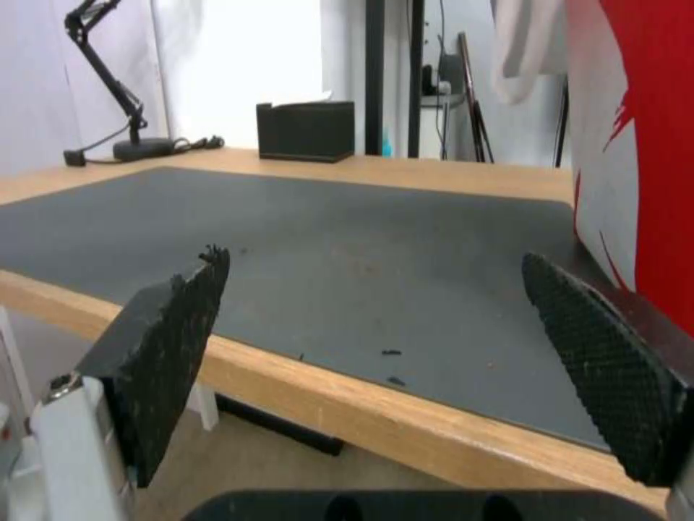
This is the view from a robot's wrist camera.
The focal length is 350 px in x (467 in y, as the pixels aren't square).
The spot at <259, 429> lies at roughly 52.8 in from the camera.
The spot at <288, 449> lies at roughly 49.8 in from the camera.
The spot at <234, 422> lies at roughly 54.1 in from the camera.
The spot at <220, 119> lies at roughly 40.0 in from the camera.
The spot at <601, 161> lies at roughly 10.8 in from the camera.
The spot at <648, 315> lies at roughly 3.4 in from the camera.
